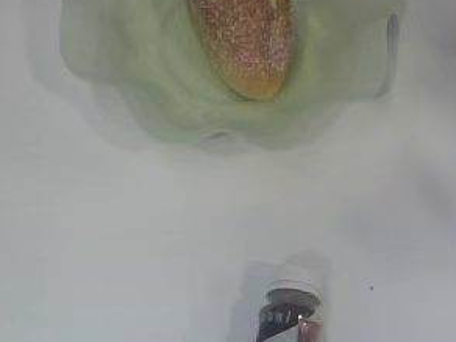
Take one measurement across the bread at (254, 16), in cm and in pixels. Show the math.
True span ≈ 6.4 cm
Edge pixels: (195, 30), (291, 8)
Apparent span = √((291 - 195)² + (30 - 8)²) = 98 px
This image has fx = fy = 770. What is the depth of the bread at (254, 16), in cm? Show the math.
Distance from the camera = focal length × true span / apparent span = 770 × 6.4 / 98 = 50.3 cm
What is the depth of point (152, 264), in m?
0.490
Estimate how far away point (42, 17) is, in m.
0.535
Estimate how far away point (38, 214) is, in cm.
49.3
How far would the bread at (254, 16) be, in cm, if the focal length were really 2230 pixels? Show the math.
Distance from the camera = focal length × true span / apparent span = 2230 × 6.4 / 98 = 145.6 cm
